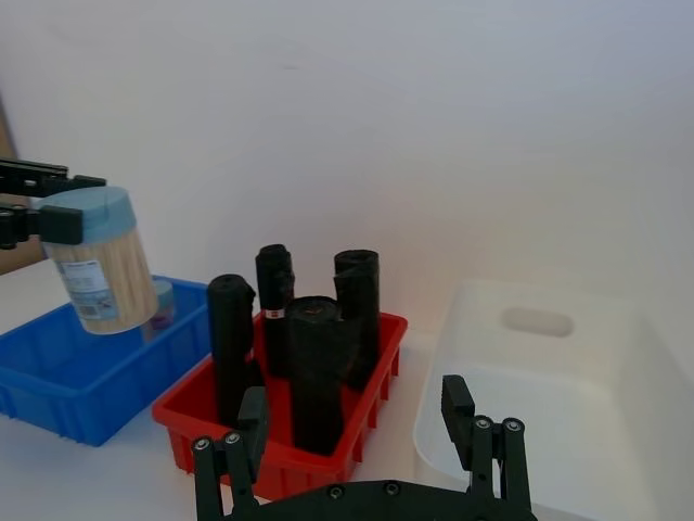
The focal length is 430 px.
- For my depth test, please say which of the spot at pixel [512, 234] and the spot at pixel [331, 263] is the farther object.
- The spot at pixel [331, 263] sits farther back.
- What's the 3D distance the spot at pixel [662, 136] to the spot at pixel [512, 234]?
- Approximately 17.5 centimeters.
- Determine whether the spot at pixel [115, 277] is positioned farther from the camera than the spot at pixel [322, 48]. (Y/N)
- N
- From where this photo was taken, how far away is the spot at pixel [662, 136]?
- The depth is 42.0 centimeters.
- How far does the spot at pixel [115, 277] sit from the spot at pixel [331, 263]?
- That's roughly 41.5 centimeters.
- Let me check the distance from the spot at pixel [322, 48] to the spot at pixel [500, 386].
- Just about 45.7 centimeters.
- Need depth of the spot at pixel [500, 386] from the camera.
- The camera is 50.1 centimeters from the spot at pixel [500, 386].
